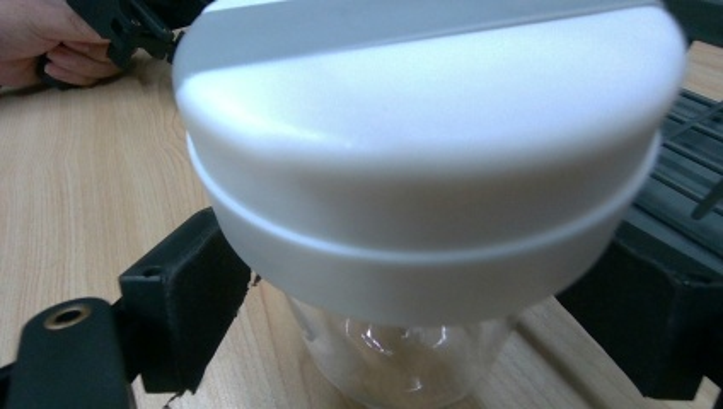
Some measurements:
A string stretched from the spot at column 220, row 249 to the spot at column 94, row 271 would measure 137 millimeters.
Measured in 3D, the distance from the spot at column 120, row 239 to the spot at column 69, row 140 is 116 millimeters.
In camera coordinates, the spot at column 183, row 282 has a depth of 65 millimeters.
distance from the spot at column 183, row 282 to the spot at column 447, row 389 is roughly 97 millimeters
